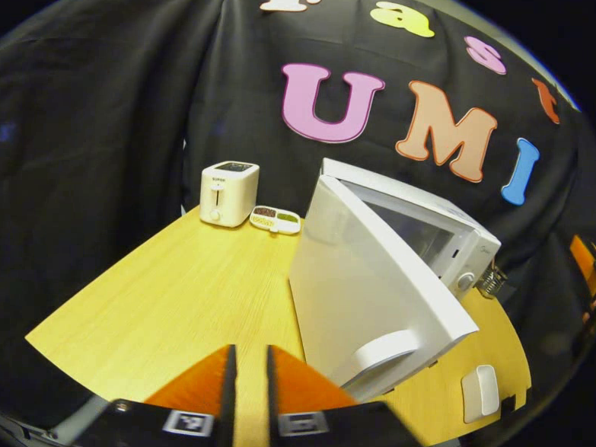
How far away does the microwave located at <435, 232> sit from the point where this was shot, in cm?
48.8 centimeters
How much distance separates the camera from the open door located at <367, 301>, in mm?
190 millimeters
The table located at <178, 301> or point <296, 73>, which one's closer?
The table located at <178, 301>
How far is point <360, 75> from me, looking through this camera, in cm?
63.0 centimeters
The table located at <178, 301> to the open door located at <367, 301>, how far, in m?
0.304 meters
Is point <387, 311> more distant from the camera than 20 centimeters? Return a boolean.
False
